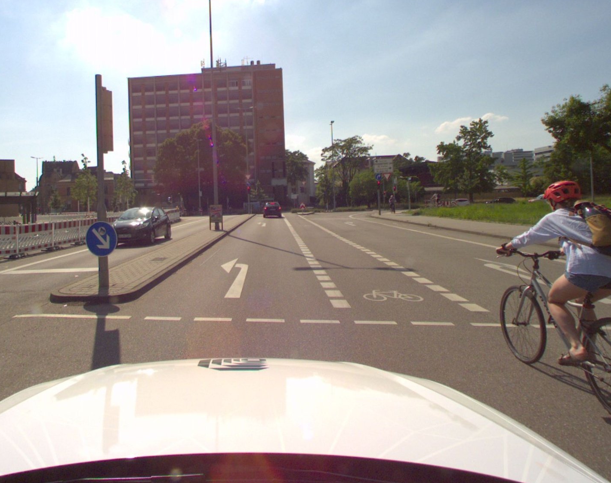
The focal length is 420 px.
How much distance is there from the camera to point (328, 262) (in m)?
10.7

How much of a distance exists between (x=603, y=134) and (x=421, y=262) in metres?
36.6

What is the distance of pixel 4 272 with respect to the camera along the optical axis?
923 centimetres

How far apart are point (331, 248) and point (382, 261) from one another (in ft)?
10.0

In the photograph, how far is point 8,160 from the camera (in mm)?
42148

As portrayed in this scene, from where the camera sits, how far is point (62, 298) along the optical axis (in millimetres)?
6056

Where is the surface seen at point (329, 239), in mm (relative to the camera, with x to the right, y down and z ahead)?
(833, -130, 17554)

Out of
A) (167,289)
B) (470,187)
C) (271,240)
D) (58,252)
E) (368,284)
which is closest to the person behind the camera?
(167,289)

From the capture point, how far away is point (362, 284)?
7.90 m

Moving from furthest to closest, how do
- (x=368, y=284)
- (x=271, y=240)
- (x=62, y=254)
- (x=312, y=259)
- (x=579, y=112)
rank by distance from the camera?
(x=579, y=112), (x=271, y=240), (x=62, y=254), (x=312, y=259), (x=368, y=284)

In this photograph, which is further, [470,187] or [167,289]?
[470,187]

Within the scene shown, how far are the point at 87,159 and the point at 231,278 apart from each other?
28.2 m

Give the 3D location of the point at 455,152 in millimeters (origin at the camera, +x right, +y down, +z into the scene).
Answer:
(26960, -16707, 83428)

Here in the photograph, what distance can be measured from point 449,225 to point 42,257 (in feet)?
64.3

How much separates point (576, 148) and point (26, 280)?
143ft

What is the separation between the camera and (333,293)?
7.18 m

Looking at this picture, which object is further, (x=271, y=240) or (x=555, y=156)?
(x=555, y=156)

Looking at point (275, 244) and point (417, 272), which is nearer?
point (417, 272)

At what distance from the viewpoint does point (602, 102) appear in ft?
127

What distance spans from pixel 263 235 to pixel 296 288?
38.4 feet

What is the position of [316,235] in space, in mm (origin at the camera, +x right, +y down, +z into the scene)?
(317, -297, 19457)

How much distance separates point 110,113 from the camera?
6.67 metres

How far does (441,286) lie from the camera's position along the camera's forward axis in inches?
317
